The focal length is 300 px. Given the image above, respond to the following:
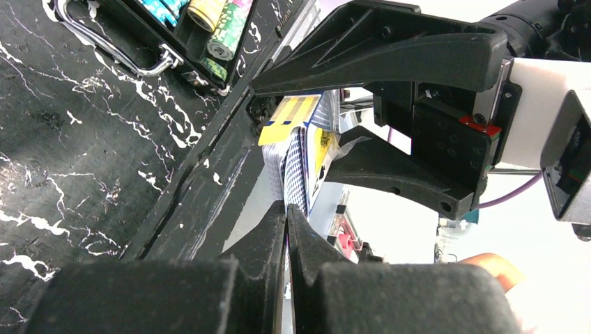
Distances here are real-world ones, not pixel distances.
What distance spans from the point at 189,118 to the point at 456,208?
13.70 inches

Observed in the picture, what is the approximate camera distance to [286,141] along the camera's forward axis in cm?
13.1

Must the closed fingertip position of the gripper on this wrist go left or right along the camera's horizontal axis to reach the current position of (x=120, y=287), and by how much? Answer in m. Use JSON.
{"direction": "left", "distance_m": 0.016}

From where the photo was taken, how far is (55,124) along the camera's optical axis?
0.276 metres

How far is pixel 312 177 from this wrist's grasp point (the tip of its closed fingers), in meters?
0.030

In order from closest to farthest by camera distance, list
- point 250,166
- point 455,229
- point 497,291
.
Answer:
point 497,291 → point 250,166 → point 455,229

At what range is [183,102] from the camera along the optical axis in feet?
1.320

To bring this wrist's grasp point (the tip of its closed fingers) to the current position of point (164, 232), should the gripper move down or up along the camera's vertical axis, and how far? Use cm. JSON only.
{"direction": "down", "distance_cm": 6.3}

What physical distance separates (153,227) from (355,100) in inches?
14.09

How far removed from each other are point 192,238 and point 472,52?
1.325ft

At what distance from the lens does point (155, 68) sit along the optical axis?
34.1 cm

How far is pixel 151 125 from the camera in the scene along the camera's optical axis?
36.4cm

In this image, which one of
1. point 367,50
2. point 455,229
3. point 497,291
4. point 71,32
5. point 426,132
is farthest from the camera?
point 455,229

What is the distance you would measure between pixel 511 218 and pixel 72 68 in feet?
9.554

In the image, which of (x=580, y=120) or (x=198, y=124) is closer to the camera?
(x=580, y=120)

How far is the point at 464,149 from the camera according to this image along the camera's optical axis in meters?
0.165

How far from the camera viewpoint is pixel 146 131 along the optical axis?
357 mm

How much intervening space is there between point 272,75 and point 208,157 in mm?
303

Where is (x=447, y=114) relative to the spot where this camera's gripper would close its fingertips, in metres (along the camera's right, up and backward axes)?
(0.089, 0.048, -0.017)

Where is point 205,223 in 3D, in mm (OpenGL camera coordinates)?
(-126, -80, -450)

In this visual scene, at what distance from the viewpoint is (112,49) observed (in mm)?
311

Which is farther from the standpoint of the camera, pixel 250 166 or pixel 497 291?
pixel 250 166

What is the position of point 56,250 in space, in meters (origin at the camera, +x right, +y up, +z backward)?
(-0.221, -0.077, -0.282)

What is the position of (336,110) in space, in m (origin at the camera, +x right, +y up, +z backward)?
(0.030, 0.038, -0.193)

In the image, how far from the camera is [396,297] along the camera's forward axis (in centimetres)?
3.1

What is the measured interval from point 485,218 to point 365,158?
9.030 feet

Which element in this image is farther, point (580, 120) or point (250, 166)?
point (250, 166)
